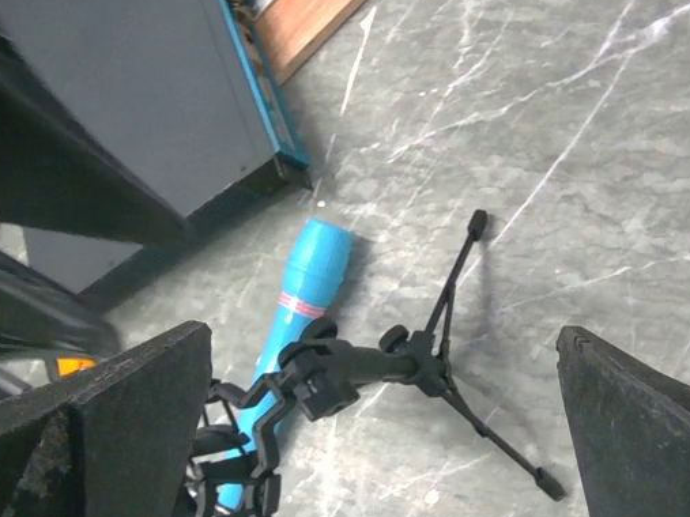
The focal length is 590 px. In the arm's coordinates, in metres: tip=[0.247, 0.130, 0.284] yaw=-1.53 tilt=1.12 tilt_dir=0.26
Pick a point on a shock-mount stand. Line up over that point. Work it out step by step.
Shock-mount stand: pixel (327, 366)
Going straight down, the gripper lands at: (568, 364)
Error right in the picture ~ -0.072 m
Error up in the picture ~ -0.005 m
Picture right, in the arm's axes = (cos(yaw), sin(yaw)) = (cos(-1.53), sin(-1.53)) = (0.041, -0.999)
Picture up, in the arm's axes = (-sin(yaw), cos(yaw)) = (0.999, 0.041)
Move = error right * picture right + error up * picture up = -0.072 * (0.041, -0.999) + (-0.005) * (0.999, 0.041) = (-0.008, 0.072) m
Target = tip + move = (0.247, 0.130) + (-0.008, 0.072) = (0.239, 0.202) m
Length of the move = sqrt((-0.008)**2 + 0.072**2) = 0.072 m
Lined up before the move (within 0.02 m)? 0.072 >= 0.02, so no
